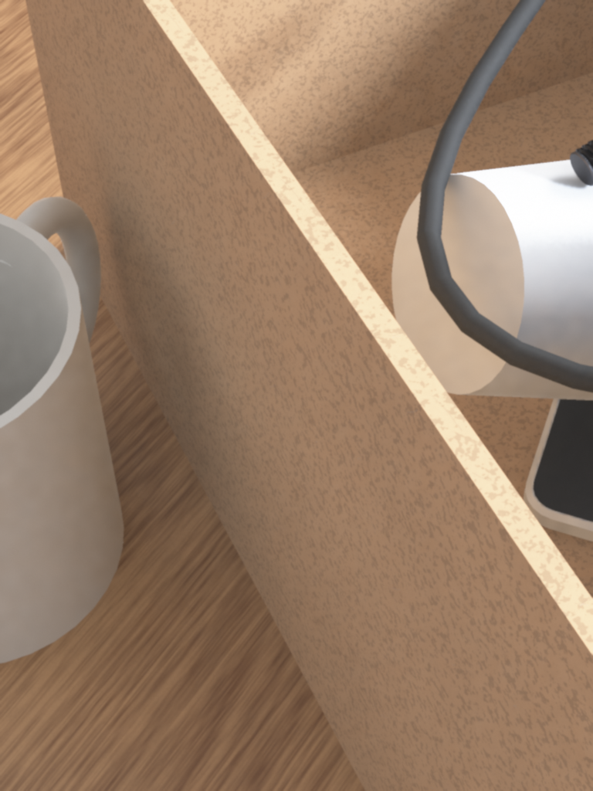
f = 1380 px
Measured in 3D, the distance from the point at column 300, row 86 to the mug seen at column 52, row 431 is 190mm.
From the look of it, the mug seen at column 52, row 431 is 325mm from the camera.
Of the point at column 272, row 668 and the point at column 339, row 133, the more distant from the viewpoint is the point at column 339, row 133.
The photo places the point at column 222, row 509 at a depth of 398mm.
Of the point at column 300, row 86 and the point at column 2, row 453, the more remote from the camera is the point at column 300, row 86.
